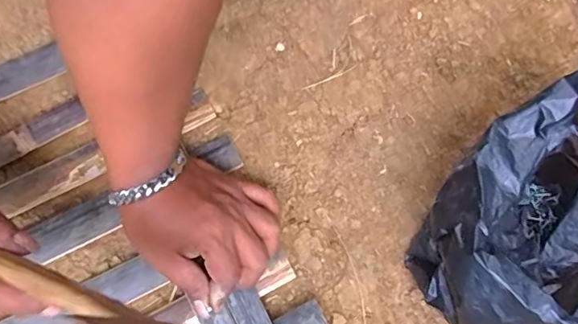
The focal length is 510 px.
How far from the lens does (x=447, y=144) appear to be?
47.9 centimetres

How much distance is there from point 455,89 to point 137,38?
1.047 feet

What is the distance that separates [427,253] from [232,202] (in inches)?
6.96

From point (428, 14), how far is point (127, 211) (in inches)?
13.28

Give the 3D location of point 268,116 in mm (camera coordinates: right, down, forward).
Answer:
(-19, -44, 493)

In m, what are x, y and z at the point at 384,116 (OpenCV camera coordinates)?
(0.093, -0.044, 0.487)

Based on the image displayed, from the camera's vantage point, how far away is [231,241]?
39.5 centimetres

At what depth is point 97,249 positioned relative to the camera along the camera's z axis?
459mm

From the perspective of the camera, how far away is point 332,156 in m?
0.484

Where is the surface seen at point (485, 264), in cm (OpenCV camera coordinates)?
(13.9, 7.2, 34.7)

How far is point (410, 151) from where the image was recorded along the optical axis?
479mm

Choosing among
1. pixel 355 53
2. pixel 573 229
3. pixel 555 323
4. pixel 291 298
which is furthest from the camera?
pixel 355 53

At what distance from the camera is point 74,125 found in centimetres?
47.9

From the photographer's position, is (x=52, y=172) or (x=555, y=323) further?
(x=52, y=172)

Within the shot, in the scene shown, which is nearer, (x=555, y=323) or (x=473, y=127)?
(x=555, y=323)

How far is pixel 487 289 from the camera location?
34.8cm

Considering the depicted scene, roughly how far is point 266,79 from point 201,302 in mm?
221

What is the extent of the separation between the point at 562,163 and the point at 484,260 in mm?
154

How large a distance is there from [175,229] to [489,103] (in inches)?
12.25

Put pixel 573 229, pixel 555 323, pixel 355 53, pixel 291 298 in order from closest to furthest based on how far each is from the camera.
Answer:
pixel 555 323, pixel 573 229, pixel 291 298, pixel 355 53

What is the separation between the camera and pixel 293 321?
436 millimetres

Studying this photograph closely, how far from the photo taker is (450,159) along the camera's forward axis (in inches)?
18.69

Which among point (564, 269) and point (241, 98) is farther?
point (241, 98)
